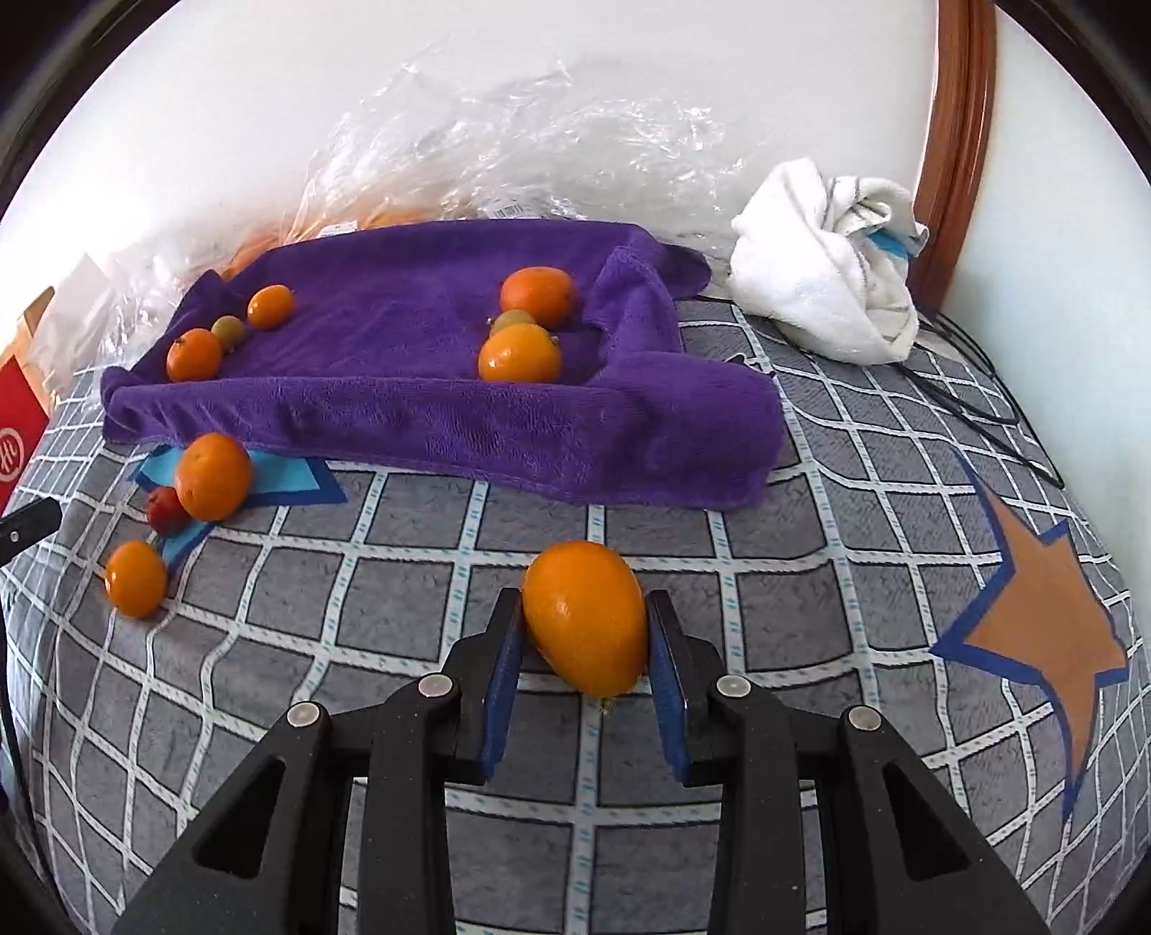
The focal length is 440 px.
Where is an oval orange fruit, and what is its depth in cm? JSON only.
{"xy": [585, 615], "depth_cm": 9.8}
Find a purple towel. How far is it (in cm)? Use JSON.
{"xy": [633, 426], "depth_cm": 14.2}
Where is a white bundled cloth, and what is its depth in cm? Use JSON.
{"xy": [821, 254], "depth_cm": 19.4}
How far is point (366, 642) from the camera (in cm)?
12.1
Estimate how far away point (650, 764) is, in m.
0.10
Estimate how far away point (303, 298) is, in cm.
26.7
